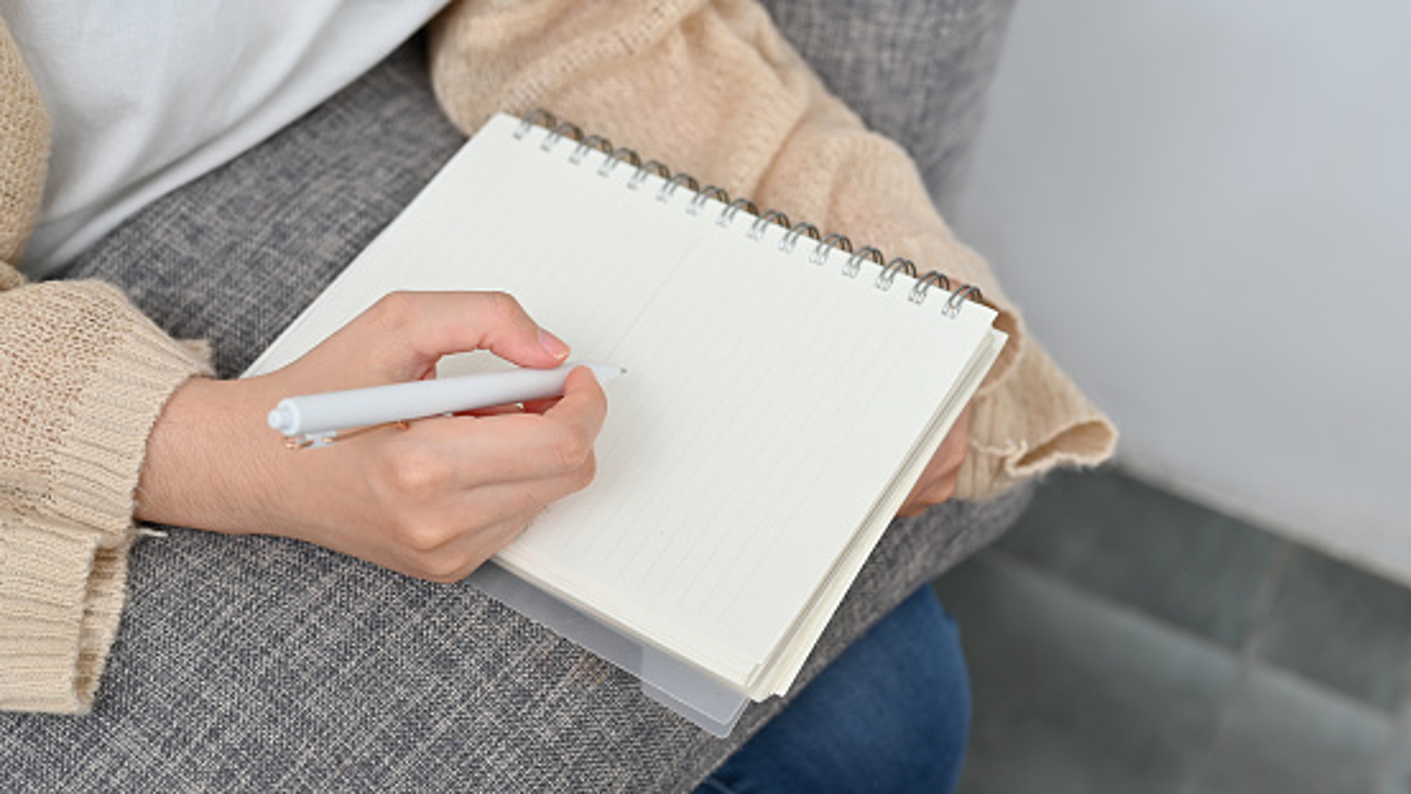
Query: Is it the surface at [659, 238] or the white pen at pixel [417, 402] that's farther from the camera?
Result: Probably the surface at [659, 238].
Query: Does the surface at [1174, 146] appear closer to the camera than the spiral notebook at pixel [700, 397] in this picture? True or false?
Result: false
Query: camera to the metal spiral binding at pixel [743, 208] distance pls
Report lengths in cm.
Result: Approximately 75.6 centimeters.
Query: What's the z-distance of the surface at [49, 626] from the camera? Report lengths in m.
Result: About 0.689 meters from the camera.
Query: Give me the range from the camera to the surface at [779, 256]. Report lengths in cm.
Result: 73.9 centimeters from the camera.
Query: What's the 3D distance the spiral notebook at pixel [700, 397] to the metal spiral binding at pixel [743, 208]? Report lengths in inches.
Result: Looks like 3.4 inches.
